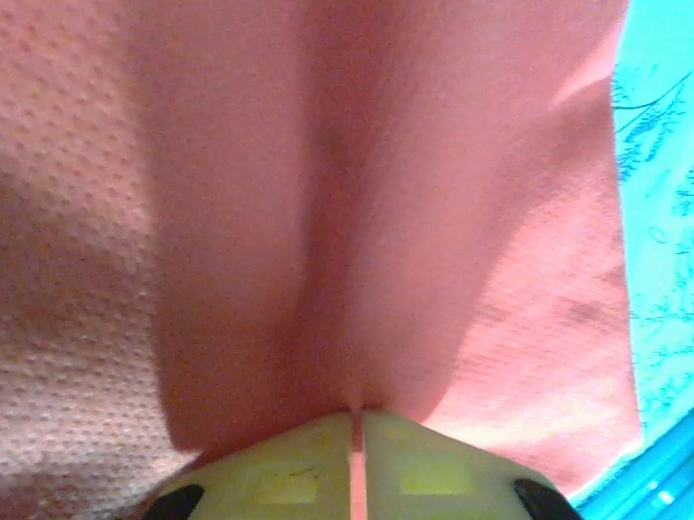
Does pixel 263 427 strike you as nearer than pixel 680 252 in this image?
Yes

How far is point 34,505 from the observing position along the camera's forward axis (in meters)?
0.072

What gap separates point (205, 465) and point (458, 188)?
0.067 metres

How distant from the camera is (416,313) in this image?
9.6 centimetres

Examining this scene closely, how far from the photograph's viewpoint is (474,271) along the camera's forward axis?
0.101 meters

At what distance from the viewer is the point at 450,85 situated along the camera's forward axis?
8.0 centimetres

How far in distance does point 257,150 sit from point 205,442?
5.5 centimetres

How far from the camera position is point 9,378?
0.213 feet

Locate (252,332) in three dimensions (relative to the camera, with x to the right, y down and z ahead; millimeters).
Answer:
(-17, 13, 82)

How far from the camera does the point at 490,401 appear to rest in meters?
0.119

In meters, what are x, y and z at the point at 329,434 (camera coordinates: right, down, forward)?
(-0.003, 0.032, 0.083)

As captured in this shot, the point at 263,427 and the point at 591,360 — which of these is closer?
the point at 263,427

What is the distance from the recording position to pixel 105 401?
73 millimetres

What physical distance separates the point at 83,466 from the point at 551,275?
107 mm

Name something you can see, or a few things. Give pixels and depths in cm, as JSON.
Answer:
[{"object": "t-shirt", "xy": [323, 162], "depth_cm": 7.6}]

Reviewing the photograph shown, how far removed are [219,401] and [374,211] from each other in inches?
1.78

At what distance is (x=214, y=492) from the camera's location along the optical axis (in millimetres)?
72

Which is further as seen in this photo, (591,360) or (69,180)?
(591,360)
